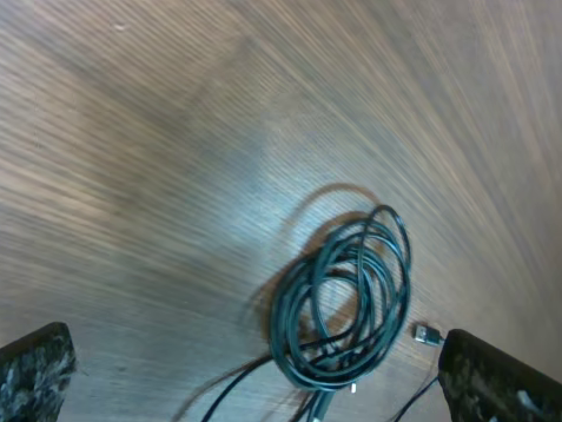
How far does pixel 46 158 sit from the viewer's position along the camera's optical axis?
0.127 metres

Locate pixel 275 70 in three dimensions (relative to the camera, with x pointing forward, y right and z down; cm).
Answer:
(16.6, -0.3, -6.1)

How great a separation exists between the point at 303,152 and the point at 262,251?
5.5 centimetres

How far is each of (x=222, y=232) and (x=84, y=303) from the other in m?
0.066

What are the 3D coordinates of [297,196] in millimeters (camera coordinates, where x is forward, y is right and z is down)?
(199, 8, -8)

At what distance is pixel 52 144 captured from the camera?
0.127 m

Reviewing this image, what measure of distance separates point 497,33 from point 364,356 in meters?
0.222

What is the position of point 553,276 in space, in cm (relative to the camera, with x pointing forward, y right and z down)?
(48.1, 33.2, 8.0)

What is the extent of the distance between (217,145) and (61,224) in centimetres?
6.8

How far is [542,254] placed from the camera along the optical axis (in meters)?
0.433

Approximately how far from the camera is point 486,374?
0.080 meters

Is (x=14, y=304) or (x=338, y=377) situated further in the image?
(x=338, y=377)

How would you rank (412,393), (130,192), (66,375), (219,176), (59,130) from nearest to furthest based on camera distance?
(66,375) → (59,130) → (130,192) → (219,176) → (412,393)

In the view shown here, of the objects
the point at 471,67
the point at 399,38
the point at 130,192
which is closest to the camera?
the point at 130,192

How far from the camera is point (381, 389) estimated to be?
33.3 centimetres

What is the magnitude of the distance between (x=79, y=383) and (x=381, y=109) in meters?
0.202

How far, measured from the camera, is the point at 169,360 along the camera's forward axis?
19.0 centimetres

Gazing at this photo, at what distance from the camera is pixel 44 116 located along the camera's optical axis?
4.83 inches

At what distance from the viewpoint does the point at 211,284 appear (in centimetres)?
18.8

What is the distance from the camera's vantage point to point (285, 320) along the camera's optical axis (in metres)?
0.217

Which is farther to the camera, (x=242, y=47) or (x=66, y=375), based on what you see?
(x=242, y=47)

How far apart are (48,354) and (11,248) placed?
0.227 feet

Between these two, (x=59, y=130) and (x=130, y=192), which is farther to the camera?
(x=130, y=192)
